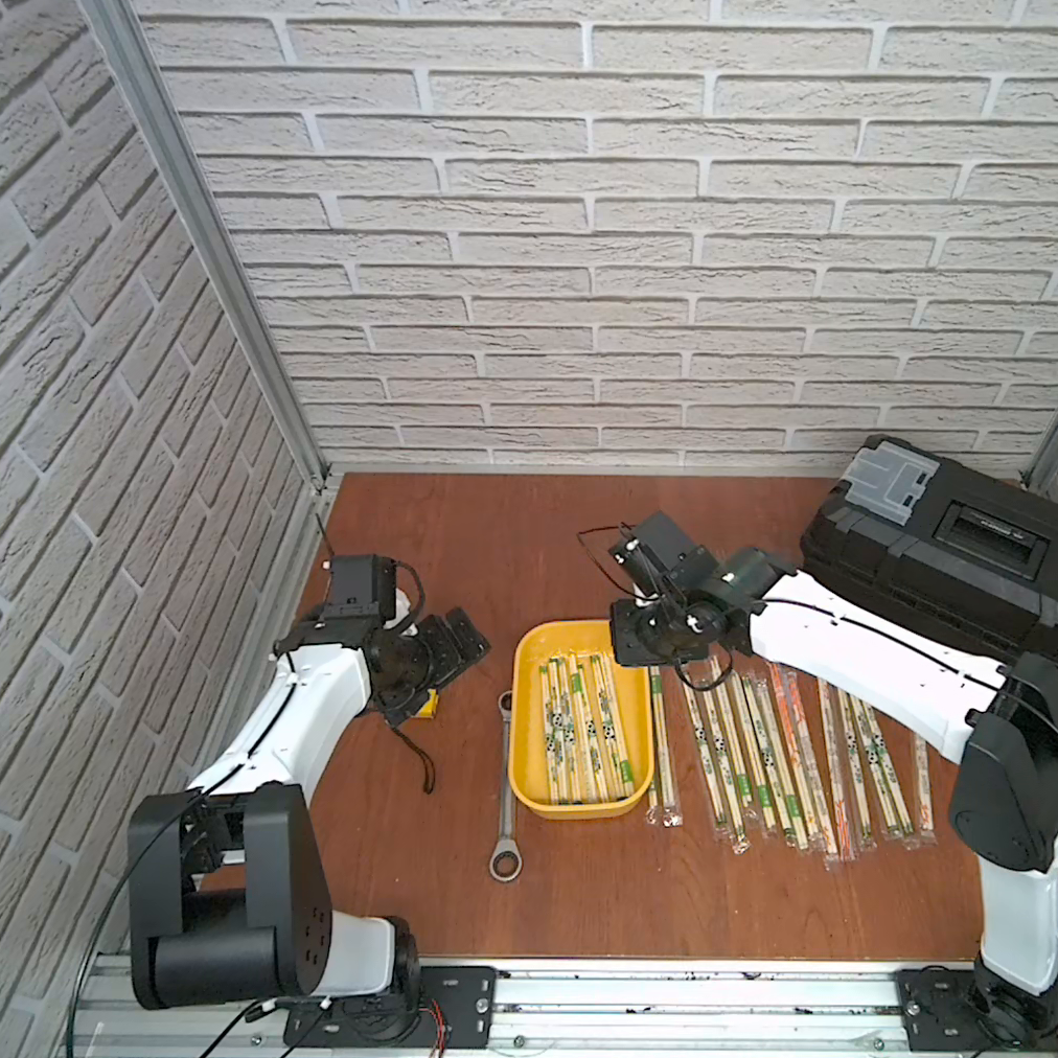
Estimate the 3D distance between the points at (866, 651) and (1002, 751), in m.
0.11
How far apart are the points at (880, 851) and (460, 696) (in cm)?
54.1
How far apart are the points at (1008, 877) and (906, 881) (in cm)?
31.3
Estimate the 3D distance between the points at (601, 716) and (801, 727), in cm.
25.2
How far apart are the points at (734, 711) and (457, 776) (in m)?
0.35
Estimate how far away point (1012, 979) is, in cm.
64.2
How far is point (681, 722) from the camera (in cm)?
95.7
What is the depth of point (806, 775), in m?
0.91
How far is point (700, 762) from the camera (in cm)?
92.2
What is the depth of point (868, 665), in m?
0.54
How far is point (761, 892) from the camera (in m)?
0.83
